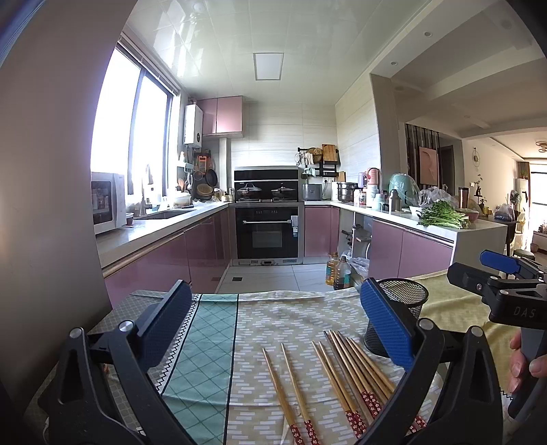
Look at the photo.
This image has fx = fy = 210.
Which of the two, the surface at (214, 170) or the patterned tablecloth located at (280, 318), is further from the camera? surface at (214, 170)
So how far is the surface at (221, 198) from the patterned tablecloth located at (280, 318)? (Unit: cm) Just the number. 254.3
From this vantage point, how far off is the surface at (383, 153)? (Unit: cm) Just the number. 178.5
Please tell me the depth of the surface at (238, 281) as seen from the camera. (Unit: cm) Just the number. 217.2
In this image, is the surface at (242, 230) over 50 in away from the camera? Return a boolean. true
